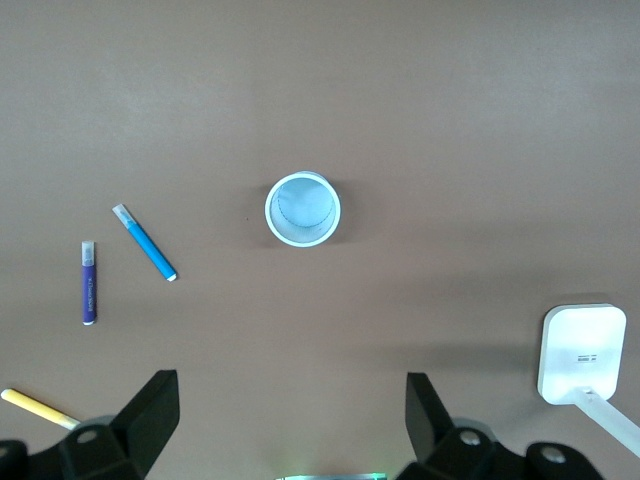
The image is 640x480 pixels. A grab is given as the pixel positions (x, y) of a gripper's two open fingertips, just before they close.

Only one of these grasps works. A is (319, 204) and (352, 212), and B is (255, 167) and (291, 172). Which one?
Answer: A

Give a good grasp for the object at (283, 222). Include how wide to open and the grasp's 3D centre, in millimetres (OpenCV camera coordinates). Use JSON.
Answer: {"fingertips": [[252, 209], [290, 213]], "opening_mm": 47, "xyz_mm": [-64, -37, 483]}

